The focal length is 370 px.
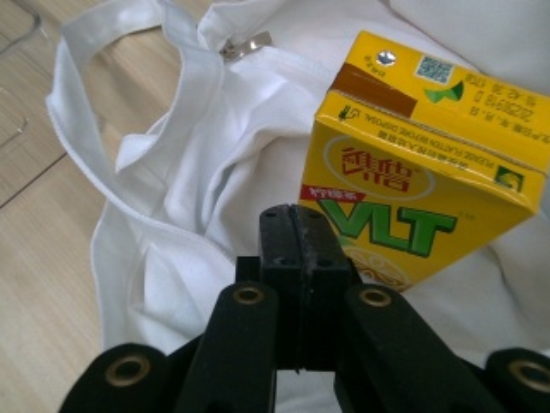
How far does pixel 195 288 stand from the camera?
15.5 centimetres

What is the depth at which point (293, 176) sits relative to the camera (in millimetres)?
215

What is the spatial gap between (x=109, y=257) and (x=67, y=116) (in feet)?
0.220

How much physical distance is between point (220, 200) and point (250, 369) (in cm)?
12.9

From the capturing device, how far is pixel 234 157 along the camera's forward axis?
18.5 centimetres

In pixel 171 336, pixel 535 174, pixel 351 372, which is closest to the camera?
pixel 351 372

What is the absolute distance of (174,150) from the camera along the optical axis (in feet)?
0.611

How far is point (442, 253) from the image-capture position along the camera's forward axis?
0.456 ft

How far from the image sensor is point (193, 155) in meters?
0.193

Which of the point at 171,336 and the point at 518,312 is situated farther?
the point at 518,312

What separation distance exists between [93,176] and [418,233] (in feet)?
0.428

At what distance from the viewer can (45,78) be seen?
9.80 inches

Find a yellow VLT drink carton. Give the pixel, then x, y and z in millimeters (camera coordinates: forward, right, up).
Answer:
[430, 162], at (105, 43, 12)

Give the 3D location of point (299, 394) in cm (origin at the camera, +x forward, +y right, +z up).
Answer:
(17.1, 1.1, -8.6)

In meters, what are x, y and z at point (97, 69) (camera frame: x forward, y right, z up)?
(0.252, -0.124, 0.096)

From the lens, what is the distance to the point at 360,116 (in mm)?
110

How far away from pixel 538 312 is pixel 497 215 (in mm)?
108

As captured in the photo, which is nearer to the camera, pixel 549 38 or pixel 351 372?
pixel 351 372

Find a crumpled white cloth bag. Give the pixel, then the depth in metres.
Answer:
(181, 198), 0.184 metres
